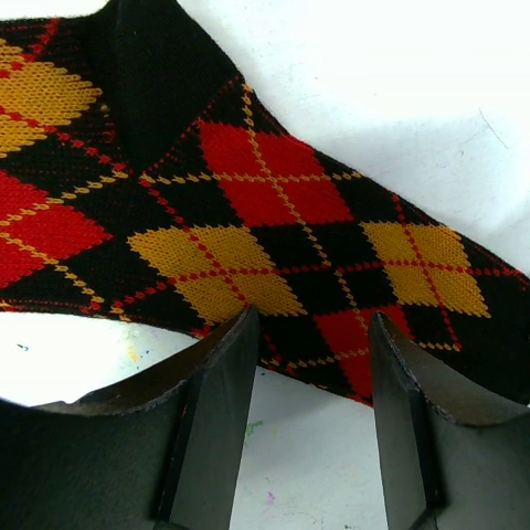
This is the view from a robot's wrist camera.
the sock lateral offset from jaws: Left 2.0 in
forward gap from fingertips along the gripper's pointing direction to the sock: 0.7 in
